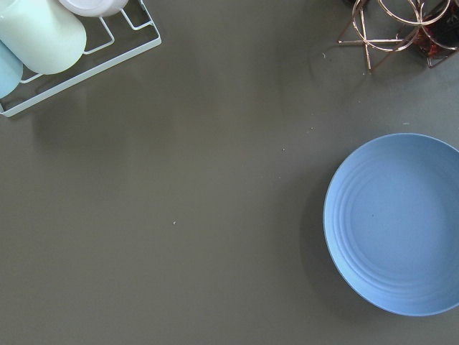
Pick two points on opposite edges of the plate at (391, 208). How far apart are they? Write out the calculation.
Physical size: about 21.8 cm
Endpoints: (391, 134), (391, 311)
Size in the image = 311 - 134 = 177 px
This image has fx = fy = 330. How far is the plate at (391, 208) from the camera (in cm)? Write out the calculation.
Depth = focal length * physical size / size in the image = 330 * 21.8 / 177 = 40.6 cm
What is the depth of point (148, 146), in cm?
43.3
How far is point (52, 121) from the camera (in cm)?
43.1
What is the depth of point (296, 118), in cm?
45.0
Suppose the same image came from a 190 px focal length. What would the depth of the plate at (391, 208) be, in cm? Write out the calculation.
Depth = focal length * physical size / size in the image = 190 * 21.8 / 177 = 23.4 cm
